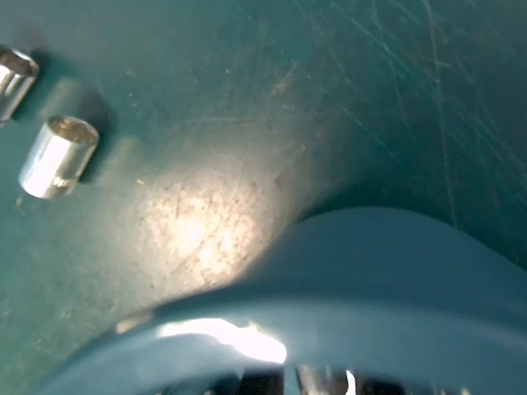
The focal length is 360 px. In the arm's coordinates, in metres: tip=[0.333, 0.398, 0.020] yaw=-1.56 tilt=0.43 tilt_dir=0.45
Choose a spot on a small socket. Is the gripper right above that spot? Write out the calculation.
Small socket: pixel (68, 138)
Going straight down, the gripper lands at: (311, 344)
Gap right in the image ≈ -0.064 m
Gap up in the image ≈ 0.052 m
Image right, in the arm's axes = (cos(yaw), sin(yaw)) = (cos(-1.56), sin(-1.56)) = (0.011, -1.000)
Image up, in the arm's axes = (-sin(yaw), cos(yaw)) = (1.000, 0.011)
Move = gap right * image right + gap up * image up = -0.064 * (0.011, -1.000) + 0.052 * (1.000, 0.011) = (0.051, 0.065) m
Target = tip + move = (0.333, 0.398) + (0.051, 0.065) = (0.384, 0.463) m
Distance to move = sqrt(0.051^2 + 0.065^2) = 0.083 m
Lined up (within 0.02 m)? 0.083 >= 0.02, so no
